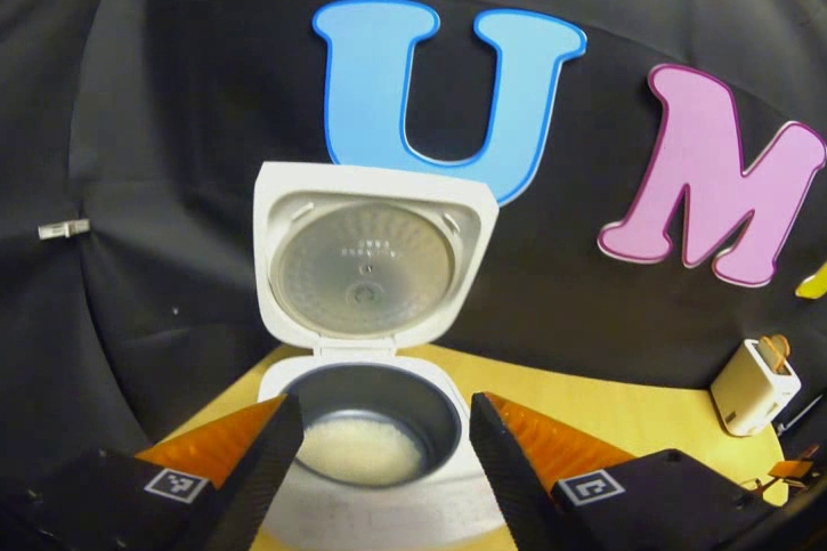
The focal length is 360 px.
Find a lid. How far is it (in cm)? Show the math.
Position in the image: (372, 236)
Edge pixels: (254, 253), (478, 264)
Span in the image = √((478 - 254)² + (264 - 253)²) = 224 px
Real span ≈ 23.5 cm
Depth = focal length × real span / span in the image = 360 × 23.5 / 224 = 37.8 cm
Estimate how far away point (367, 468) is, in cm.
36.3
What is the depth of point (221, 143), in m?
0.532
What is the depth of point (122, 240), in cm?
56.6
